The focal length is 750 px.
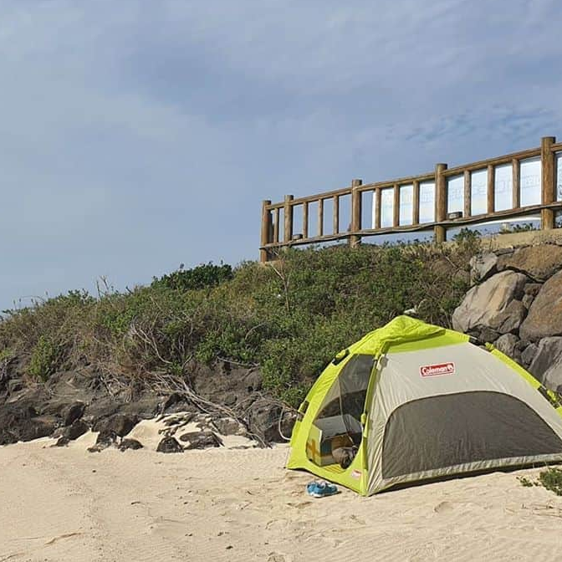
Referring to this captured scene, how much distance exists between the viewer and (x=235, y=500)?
25.3ft

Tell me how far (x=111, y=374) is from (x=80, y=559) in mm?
7690

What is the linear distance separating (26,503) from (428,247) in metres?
10.5

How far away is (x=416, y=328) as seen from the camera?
28.2 feet

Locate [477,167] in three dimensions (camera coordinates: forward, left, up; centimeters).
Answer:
(1502, -379, 220)

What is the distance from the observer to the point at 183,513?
23.9ft

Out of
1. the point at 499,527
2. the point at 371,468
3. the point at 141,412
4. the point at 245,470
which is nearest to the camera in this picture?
the point at 499,527

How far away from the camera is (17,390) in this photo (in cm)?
1545

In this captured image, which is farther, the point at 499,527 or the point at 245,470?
the point at 245,470

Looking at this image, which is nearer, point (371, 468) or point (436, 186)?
point (371, 468)

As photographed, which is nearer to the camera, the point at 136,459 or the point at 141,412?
the point at 136,459

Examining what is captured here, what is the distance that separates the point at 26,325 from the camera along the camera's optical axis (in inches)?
715

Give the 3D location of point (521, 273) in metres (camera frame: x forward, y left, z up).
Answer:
(13.97, -4.31, 0.12)

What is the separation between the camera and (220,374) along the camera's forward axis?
498 inches

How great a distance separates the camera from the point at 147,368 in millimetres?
13046

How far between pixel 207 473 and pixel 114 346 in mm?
5111

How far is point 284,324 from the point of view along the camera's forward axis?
1404cm

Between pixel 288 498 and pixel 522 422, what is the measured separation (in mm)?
2641

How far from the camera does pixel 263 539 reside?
21.0ft

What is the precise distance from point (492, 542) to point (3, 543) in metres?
4.18

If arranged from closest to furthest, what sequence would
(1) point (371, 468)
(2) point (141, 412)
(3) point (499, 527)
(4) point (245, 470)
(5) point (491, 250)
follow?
(3) point (499, 527)
(1) point (371, 468)
(4) point (245, 470)
(2) point (141, 412)
(5) point (491, 250)

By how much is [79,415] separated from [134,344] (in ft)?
5.16

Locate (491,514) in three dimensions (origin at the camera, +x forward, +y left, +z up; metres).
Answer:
(6.56, -1.78, -1.99)
